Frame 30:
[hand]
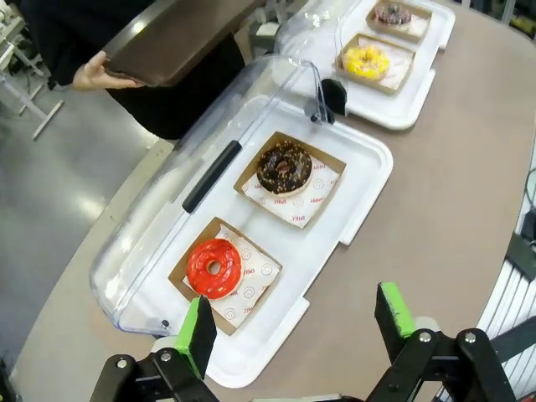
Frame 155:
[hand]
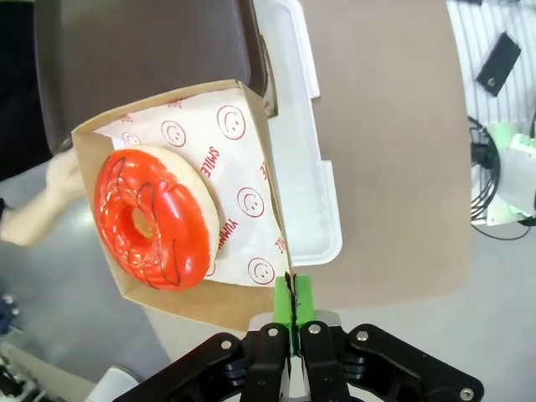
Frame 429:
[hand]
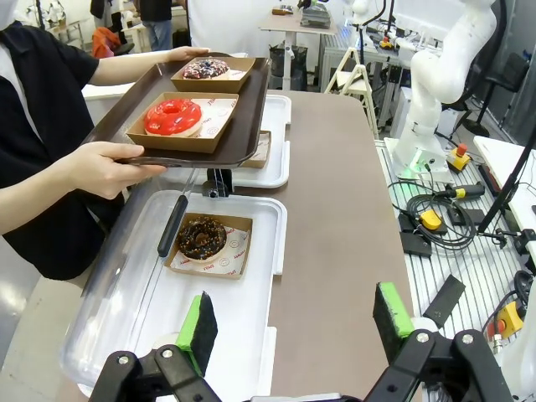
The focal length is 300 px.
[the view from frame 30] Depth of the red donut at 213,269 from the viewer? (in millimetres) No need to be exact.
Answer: The distance from the camera to the red donut at 213,269 is 438mm.
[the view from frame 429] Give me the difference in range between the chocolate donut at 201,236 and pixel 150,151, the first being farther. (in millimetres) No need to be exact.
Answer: Relative to pixel 150,151, the chocolate donut at 201,236 is further back by 152mm.
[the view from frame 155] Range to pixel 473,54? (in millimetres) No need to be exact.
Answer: Seen from the camera, pixel 473,54 lies at a depth of 515mm.
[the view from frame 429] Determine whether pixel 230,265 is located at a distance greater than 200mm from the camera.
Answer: yes
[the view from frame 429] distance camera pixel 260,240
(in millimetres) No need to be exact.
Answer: The depth at pixel 260,240 is 602mm.
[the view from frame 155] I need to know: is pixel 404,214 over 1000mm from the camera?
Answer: no
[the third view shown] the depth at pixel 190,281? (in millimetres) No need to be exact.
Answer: Measured from the camera, pixel 190,281 is 504mm away.
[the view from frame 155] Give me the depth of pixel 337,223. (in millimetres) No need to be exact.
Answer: Measured from the camera, pixel 337,223 is 511mm away.
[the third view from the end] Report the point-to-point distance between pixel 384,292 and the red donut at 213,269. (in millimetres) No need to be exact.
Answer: Taking depth into account, pixel 384,292 and the red donut at 213,269 are 342mm apart.
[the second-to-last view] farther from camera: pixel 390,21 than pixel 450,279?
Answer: no
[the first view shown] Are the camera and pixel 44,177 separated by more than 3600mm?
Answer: no
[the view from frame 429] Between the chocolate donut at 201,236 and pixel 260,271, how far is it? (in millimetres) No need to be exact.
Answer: The distance separating pixel 260,271 and the chocolate donut at 201,236 is roughly 129mm.
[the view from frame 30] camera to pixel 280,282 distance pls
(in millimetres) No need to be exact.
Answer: Measured from the camera, pixel 280,282 is 439mm away.
